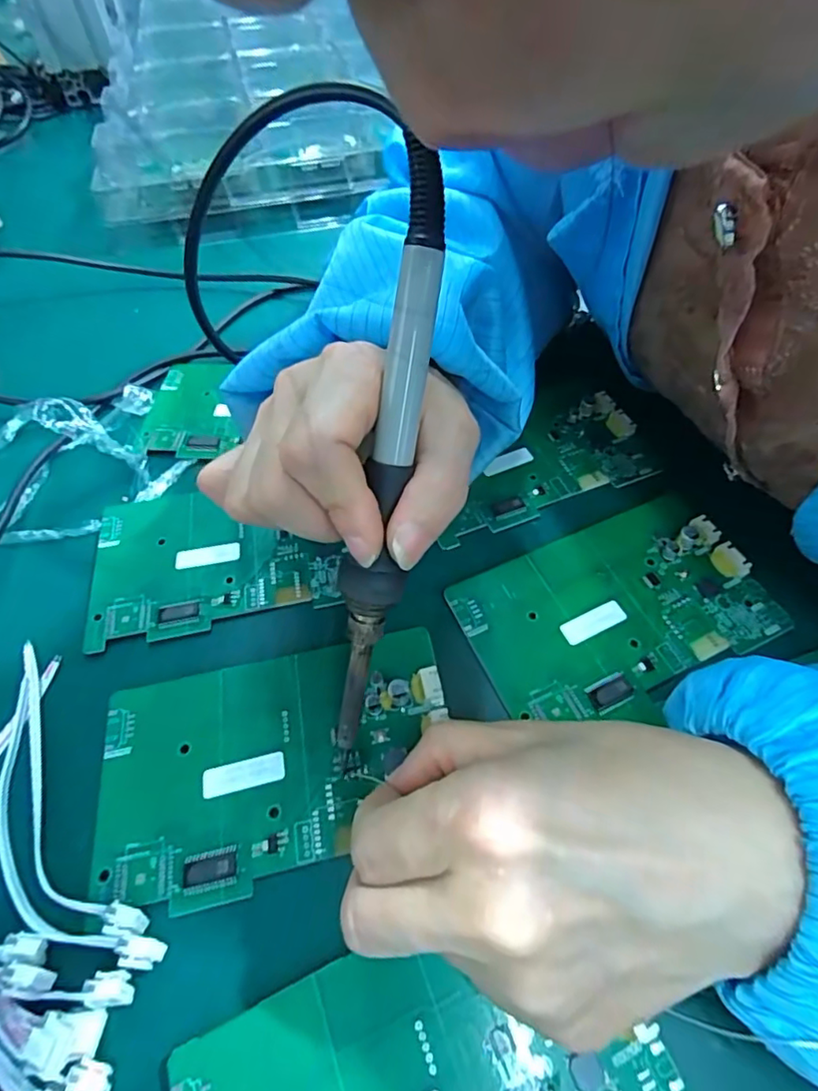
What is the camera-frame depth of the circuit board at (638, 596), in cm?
25.4
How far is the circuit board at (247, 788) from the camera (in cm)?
21.5
